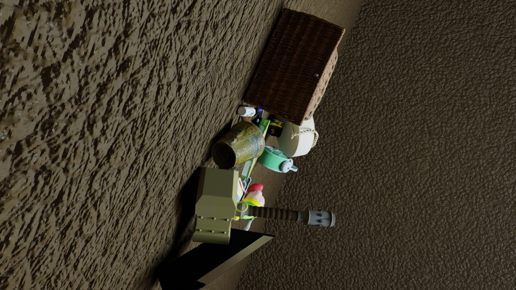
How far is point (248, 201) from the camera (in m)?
1.127
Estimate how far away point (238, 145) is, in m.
0.817
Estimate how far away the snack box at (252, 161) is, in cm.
107.9
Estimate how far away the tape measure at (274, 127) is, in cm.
131.2
